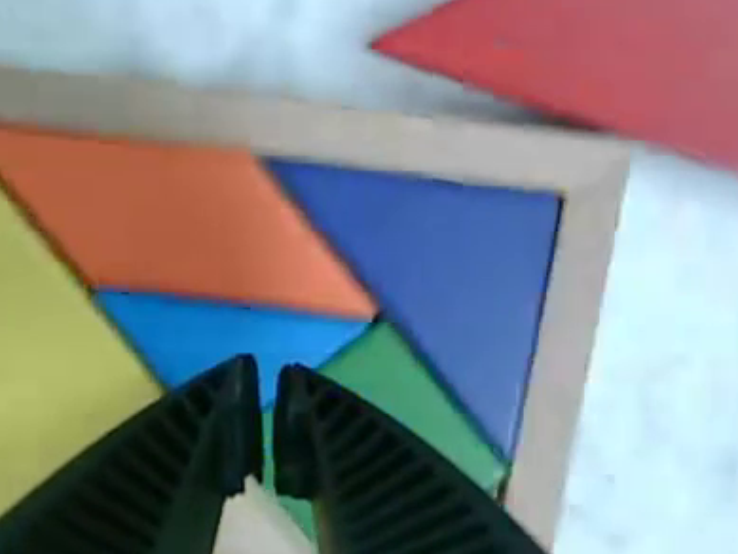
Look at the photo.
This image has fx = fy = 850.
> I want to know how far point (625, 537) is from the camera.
Approximately 17.0 cm
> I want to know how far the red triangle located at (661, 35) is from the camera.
Approximately 14.6 cm
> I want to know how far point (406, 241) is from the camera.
Approximately 14.8 cm
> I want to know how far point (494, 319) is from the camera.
Approximately 15.1 cm
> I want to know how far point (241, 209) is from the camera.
Approximately 14.4 cm
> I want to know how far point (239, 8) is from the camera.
Approximately 14.7 cm
